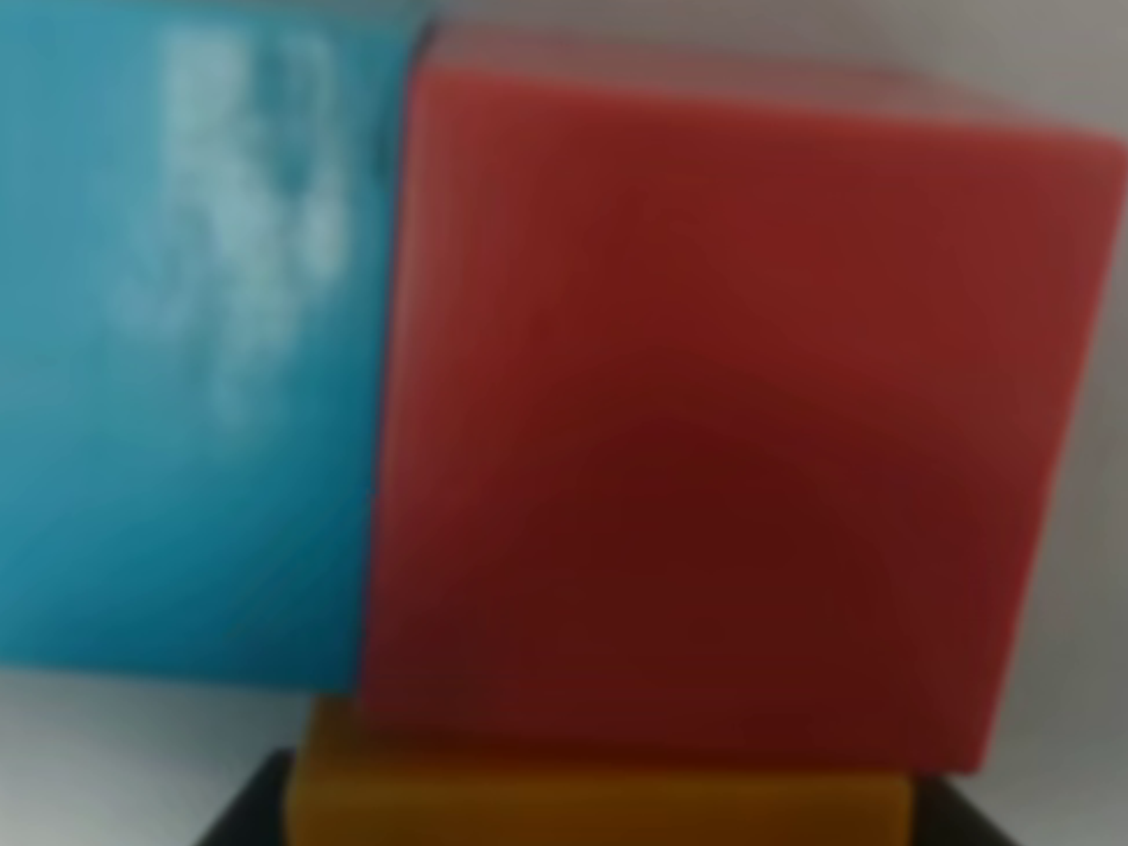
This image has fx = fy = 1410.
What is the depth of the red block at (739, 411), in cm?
9.4
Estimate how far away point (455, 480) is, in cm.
9.6
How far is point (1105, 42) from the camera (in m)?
0.12
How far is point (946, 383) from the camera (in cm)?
9.4
